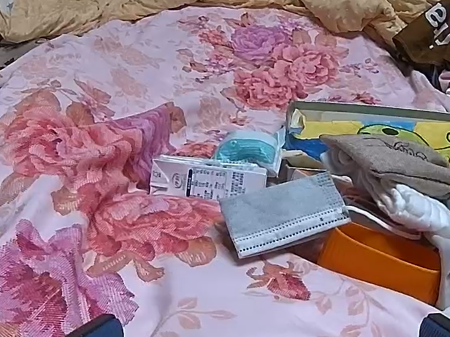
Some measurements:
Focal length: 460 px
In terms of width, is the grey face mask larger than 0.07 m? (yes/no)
no

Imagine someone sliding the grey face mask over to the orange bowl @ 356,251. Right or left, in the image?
right

